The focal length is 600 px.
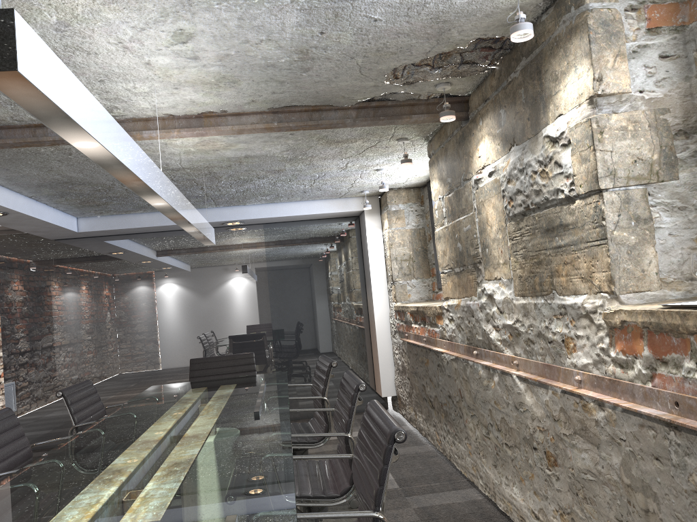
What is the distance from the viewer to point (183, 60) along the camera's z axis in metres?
2.33

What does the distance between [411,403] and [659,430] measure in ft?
11.8

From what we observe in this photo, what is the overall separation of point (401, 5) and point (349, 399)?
4.94ft

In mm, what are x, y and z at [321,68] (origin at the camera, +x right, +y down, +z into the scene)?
(-114, -812, 2549)

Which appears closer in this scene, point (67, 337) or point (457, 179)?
point (457, 179)

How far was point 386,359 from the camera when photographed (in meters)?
5.82

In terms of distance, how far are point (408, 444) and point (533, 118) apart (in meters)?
3.05

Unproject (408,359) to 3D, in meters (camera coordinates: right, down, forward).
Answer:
(0.50, 0.84, 5.10)

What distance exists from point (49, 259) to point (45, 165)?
258cm

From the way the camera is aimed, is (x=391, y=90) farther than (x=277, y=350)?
No

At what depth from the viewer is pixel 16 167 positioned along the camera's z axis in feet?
12.0

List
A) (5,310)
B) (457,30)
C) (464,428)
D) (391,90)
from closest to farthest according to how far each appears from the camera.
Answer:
(457,30) → (391,90) → (464,428) → (5,310)

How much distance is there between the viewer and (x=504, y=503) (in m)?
3.04

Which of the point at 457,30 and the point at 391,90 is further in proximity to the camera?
the point at 391,90

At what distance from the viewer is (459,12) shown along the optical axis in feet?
7.04

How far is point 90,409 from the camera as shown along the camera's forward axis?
11.1 ft

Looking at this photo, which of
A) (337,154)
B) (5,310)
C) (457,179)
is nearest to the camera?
(457,179)

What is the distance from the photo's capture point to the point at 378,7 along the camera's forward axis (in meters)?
2.05

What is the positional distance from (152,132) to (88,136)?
154 cm

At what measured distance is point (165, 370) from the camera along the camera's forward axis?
5989 mm

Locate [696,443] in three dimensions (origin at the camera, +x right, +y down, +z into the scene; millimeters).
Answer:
(894, 469, 1549)

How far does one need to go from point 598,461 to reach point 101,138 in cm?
188

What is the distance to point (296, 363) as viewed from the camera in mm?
6105
